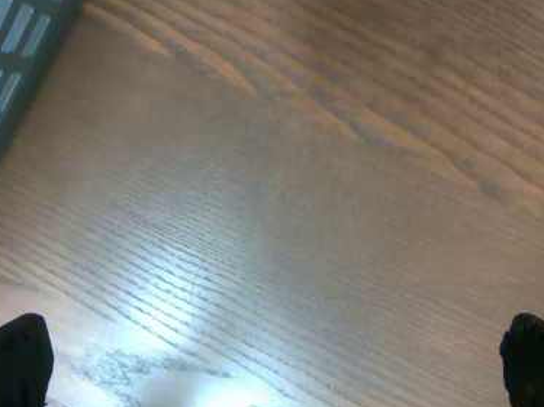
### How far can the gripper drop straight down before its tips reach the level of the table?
The tool tip's height over the table is 22.2 cm.

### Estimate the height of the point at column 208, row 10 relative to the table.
Measured up from the table, the point at column 208, row 10 is at 0.0 cm.

